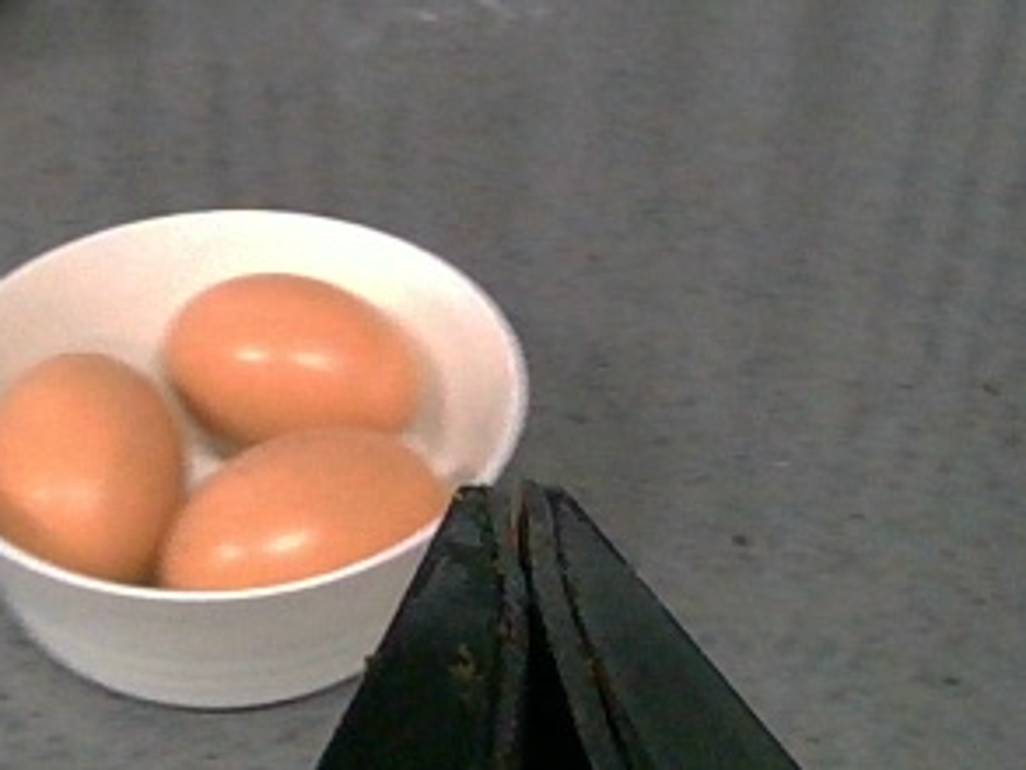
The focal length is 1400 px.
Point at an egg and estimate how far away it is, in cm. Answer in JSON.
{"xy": [309, 502], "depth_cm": 25.1}
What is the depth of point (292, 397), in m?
0.292
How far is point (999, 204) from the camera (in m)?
0.426
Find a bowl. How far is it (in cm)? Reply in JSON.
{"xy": [106, 292], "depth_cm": 31.6}
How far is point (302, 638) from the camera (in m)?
0.243
